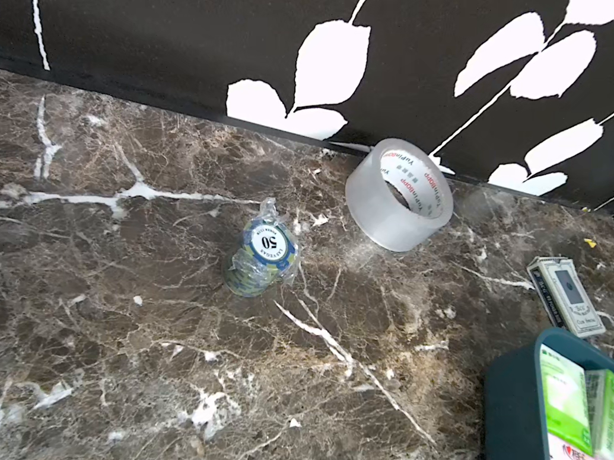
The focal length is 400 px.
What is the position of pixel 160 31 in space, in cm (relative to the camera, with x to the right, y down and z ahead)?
(-12.4, -15.3, 33.9)

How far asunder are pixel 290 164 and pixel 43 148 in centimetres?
21.1

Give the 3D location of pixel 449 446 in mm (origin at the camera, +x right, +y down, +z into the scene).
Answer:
(117, 170, 329)

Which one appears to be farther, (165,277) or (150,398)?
(165,277)

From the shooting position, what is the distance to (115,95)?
1.126 feet

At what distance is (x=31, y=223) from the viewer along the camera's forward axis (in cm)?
25.0

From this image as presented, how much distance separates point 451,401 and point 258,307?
194mm

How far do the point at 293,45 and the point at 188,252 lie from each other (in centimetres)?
20.2

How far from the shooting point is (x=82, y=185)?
282 mm

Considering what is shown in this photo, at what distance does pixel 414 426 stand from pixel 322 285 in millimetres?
131

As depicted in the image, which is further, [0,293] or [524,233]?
[524,233]

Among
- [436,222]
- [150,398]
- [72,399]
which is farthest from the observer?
[436,222]

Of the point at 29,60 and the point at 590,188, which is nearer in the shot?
the point at 29,60

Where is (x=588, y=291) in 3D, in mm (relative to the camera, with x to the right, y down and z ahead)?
(374, 81, 563)

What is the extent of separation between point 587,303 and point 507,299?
115 mm

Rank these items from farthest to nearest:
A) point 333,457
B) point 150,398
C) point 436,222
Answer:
1. point 436,222
2. point 333,457
3. point 150,398

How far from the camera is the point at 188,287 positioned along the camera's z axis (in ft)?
0.929

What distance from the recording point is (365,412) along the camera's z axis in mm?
306

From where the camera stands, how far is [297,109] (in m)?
0.436

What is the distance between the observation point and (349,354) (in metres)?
0.324

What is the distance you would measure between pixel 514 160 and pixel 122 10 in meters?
0.505

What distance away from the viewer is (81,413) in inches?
8.37

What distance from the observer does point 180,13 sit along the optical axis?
33.0 cm
